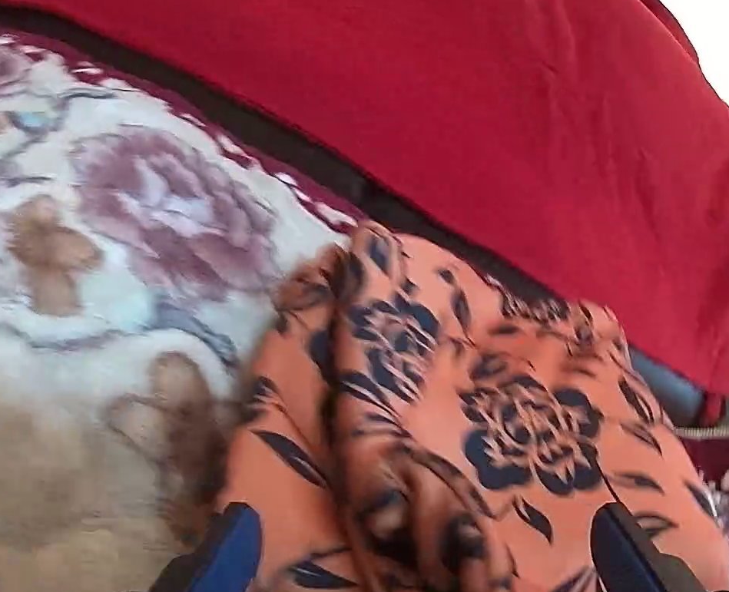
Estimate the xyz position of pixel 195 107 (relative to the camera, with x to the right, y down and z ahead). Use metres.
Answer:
(-0.144, -0.162, 0.360)

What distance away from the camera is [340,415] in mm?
140

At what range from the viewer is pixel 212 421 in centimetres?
16.7

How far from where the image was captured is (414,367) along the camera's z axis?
17.0 centimetres

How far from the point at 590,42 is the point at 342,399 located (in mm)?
574

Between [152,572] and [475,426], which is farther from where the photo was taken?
[475,426]

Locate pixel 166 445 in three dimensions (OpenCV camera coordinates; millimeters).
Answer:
(-69, 48, 145)

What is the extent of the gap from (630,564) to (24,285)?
19.7cm

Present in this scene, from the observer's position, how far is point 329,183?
17.27 inches

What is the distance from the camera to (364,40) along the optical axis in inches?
16.67

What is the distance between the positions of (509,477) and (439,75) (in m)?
0.423

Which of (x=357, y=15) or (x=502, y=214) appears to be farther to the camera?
(x=502, y=214)

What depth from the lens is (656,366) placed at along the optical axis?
22.44 inches

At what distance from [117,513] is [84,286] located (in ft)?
0.286

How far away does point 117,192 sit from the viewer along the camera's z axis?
0.205 meters

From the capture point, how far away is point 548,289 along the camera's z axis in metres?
0.507

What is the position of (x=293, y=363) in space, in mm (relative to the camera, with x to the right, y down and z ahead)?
(-26, 24, 172)

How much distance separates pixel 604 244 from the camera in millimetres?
522

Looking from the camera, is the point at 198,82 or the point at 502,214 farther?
the point at 502,214

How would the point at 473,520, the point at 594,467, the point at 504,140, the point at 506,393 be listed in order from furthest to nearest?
1. the point at 504,140
2. the point at 506,393
3. the point at 594,467
4. the point at 473,520

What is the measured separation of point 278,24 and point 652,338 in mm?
593

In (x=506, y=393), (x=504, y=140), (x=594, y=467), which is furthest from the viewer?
(x=504, y=140)

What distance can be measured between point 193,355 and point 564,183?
45.9cm
